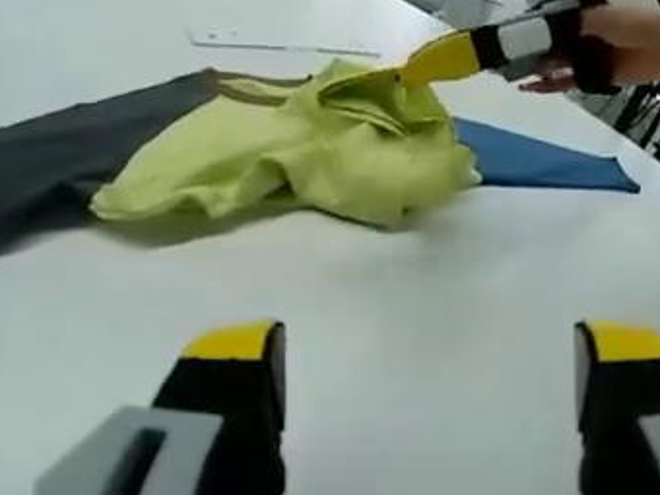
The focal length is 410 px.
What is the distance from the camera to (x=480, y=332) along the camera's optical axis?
0.239 m

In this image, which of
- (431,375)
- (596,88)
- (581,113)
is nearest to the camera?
(431,375)

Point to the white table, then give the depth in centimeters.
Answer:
(428, 263), 27.5 centimeters

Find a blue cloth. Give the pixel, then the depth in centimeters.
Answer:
(544, 162), 43.9 centimeters

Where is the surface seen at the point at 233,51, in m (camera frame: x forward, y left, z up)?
(0.459, 0.129, 0.232)

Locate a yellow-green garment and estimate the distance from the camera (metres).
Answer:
(301, 156), 0.277 metres

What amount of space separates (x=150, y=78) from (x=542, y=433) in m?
0.433

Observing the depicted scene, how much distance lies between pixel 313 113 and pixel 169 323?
0.217 metres

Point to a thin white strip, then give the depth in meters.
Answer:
(282, 43), 0.513 meters

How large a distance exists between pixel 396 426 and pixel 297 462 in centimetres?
5.2

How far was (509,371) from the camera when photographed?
0.721 feet

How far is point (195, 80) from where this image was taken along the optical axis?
1.207ft

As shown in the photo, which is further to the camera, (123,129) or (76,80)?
(76,80)

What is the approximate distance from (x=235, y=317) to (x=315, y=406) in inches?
2.41

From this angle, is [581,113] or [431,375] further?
[581,113]

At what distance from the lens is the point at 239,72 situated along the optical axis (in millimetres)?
402

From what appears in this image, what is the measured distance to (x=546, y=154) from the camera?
18.21 inches

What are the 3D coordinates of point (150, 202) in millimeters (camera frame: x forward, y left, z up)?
(230, 109, 21)

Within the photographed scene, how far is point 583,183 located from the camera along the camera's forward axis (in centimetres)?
42.5

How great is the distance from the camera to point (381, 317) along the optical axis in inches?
9.25

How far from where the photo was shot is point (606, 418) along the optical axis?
69 mm
